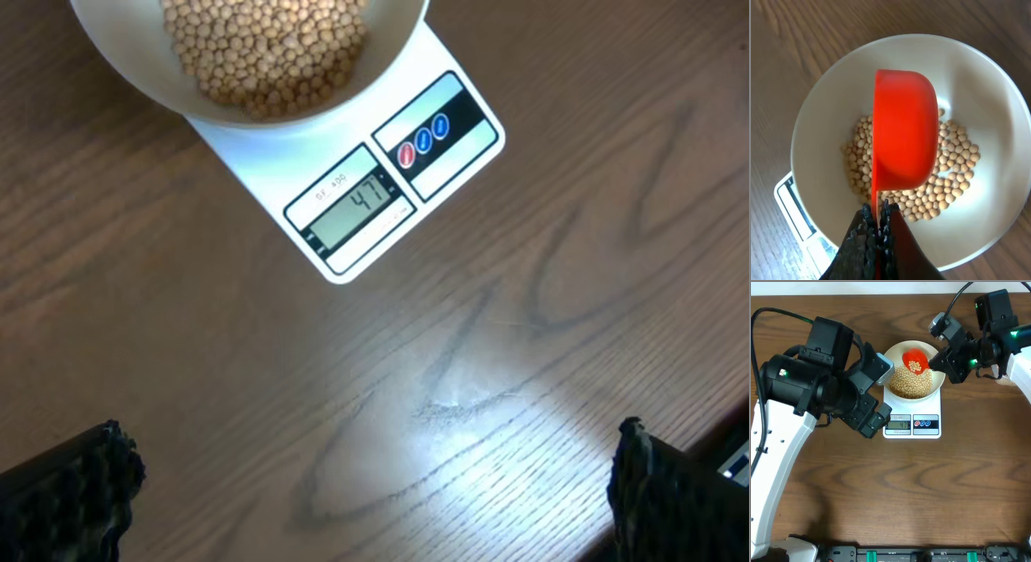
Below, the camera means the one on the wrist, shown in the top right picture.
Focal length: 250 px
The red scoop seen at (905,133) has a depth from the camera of 10.2 cm.
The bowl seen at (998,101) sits 18.3 cm from the camera.
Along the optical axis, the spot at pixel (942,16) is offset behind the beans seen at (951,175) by 8.8 cm.
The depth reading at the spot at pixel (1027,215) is 24.1 cm.
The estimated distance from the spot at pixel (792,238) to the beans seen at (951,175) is 19.0 cm.
